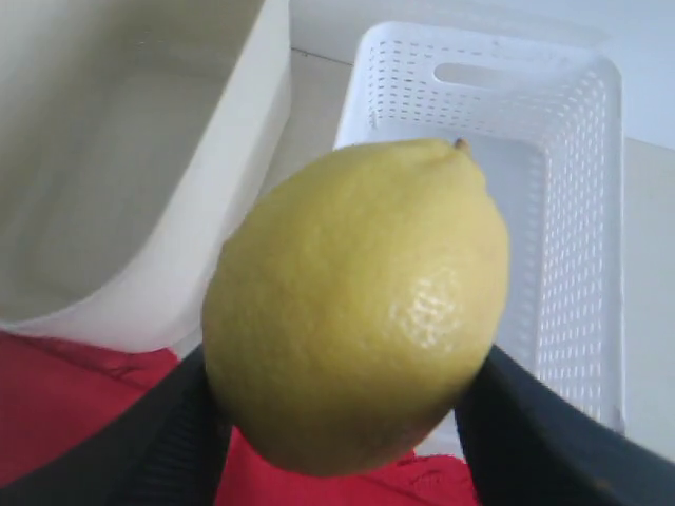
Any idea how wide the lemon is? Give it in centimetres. 6.5
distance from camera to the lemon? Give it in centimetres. 8.3
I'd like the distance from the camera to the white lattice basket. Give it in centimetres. 31.4
